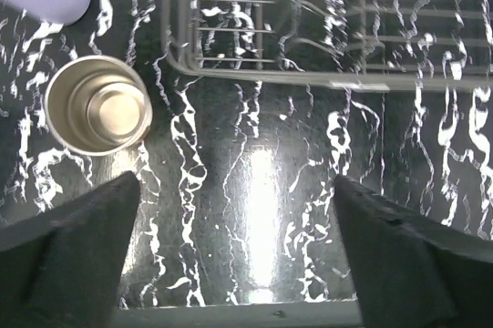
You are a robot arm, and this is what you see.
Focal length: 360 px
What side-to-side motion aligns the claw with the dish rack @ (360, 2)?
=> right: 0.130 m
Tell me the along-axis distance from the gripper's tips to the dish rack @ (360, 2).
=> about 0.285 m
